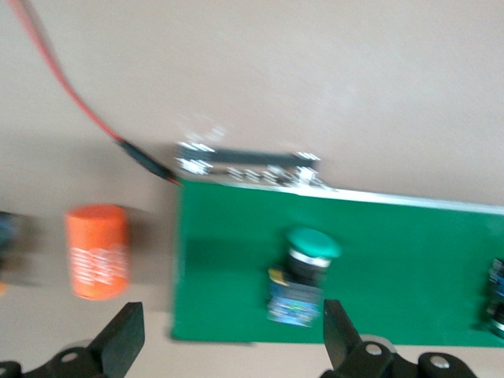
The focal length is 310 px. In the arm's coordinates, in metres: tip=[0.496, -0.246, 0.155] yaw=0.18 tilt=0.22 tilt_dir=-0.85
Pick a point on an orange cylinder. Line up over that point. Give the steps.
Orange cylinder: pixel (97, 227)
Spot straight below the gripper: (228, 234)
Gap right in the picture ≈ -0.115 m
Gap up in the picture ≈ 0.003 m
Picture right, in the arm's axes = (cos(yaw), sin(yaw)) = (cos(0.18), sin(0.18)) = (0.984, 0.179)
Picture up, in the arm's axes = (-sin(yaw), cos(yaw)) = (-0.179, 0.984)
Move = gap right * picture right + gap up * picture up = -0.115 * (0.984, 0.179) + 0.003 * (-0.179, 0.984) = (-0.114, -0.018) m
Goal = tip + move = (0.496, -0.246) + (-0.114, -0.018) = (0.382, -0.264) m
Distance to move = sqrt((-0.114)^2 + (-0.018)^2) = 0.115 m
Lined up to begin with (within 0.02 m)? 0.115 >= 0.02, so no
